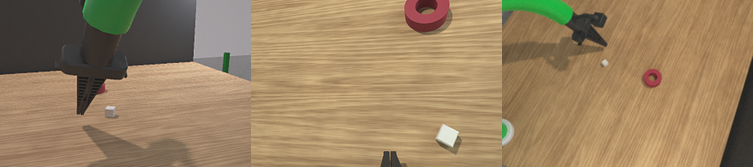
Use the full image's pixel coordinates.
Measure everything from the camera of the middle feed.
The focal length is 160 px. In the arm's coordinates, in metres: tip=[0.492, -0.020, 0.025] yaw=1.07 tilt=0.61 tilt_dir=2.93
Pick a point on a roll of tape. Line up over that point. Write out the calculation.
Roll of tape: pixel (425, 1)
Going straight down, the gripper lands at: (393, 155)
Error right in the picture ≈ 0.059 m
Error up in the picture ≈ 0.217 m
Picture right, in the arm's axes = (cos(yaw), sin(yaw)) = (cos(1.07), sin(1.07)) = (0.480, 0.877)
Picture up, in the arm's axes = (-sin(yaw), cos(yaw)) = (-0.877, 0.480)
Move = error right * picture right + error up * picture up = 0.059 * (0.480, 0.877) + 0.217 * (-0.877, 0.480) = (-0.162, 0.156) m
Target = tip + move = (0.492, -0.020) + (-0.162, 0.156) = (0.330, 0.136) m
Length of the move = sqrt((-0.162)^2 + 0.156^2) = 0.225 m
Lined up already (within 0.02 m)? 0.225 >= 0.02, so no
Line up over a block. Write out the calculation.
Block: pixel (447, 135)
Going straight down, the gripper lands at: (393, 155)
Error right in the picture ≈ 0.062 m
Error up in the picture ≈ 0.020 m
Picture right, in the arm's axes = (cos(yaw), sin(yaw)) = (cos(1.07), sin(1.07)) = (0.480, 0.877)
Picture up, in the arm's axes = (-sin(yaw), cos(yaw)) = (-0.877, 0.480)
Move = error right * picture right + error up * picture up = 0.062 * (0.480, 0.877) + 0.020 * (-0.877, 0.480) = (0.012, 0.064) m
Target = tip + move = (0.492, -0.020) + (0.012, 0.064) = (0.504, 0.044) m
Length of the move = sqrt(0.012^2 + 0.064^2) = 0.065 m
Lined up already (within 0.02 m)? 0.065 >= 0.02, so no
